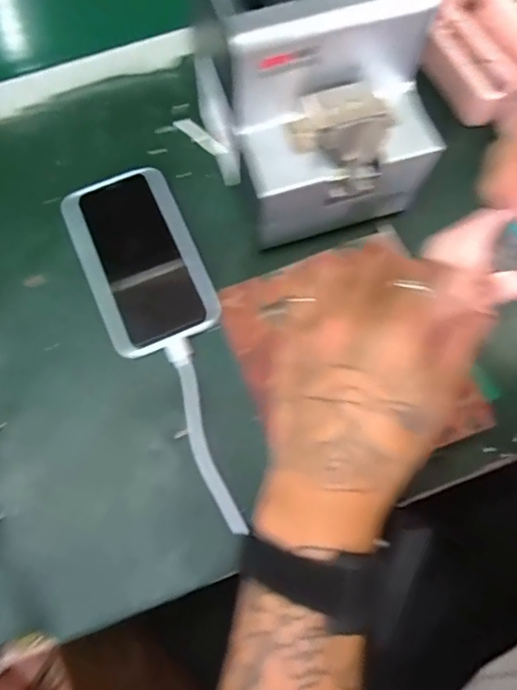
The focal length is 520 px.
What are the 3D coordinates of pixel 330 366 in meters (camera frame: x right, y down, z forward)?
(0.035, 0.010, 0.261)

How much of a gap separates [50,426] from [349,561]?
0.221 m

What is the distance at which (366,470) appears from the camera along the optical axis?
0.255 meters

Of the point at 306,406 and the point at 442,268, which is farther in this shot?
the point at 442,268

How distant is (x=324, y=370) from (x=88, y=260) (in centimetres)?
21.3

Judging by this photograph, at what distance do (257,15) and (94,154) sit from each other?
190 millimetres

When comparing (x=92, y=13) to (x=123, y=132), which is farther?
(x=92, y=13)

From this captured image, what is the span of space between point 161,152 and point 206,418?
8.77 inches

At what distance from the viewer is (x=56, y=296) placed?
1.282 feet

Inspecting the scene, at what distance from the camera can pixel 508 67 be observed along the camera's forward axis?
1.348 feet

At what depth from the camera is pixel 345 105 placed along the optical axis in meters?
0.313

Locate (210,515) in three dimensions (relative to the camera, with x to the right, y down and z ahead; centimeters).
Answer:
(-3.2, 11.2, 34.9)

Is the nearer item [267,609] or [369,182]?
[267,609]

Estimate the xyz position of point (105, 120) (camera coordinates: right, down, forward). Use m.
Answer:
(-0.129, -0.188, 0.418)

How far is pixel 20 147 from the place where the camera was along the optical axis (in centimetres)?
39.9

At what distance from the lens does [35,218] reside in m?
0.399

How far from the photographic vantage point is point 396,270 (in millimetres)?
295

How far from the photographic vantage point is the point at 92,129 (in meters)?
0.416

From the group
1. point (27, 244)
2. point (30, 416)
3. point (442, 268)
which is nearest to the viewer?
point (442, 268)

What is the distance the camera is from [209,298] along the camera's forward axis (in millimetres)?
375

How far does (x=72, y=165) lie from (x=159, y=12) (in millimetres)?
486

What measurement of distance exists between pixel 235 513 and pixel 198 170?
0.264 meters

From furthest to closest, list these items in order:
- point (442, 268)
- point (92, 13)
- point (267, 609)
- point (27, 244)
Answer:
point (92, 13) → point (27, 244) → point (442, 268) → point (267, 609)
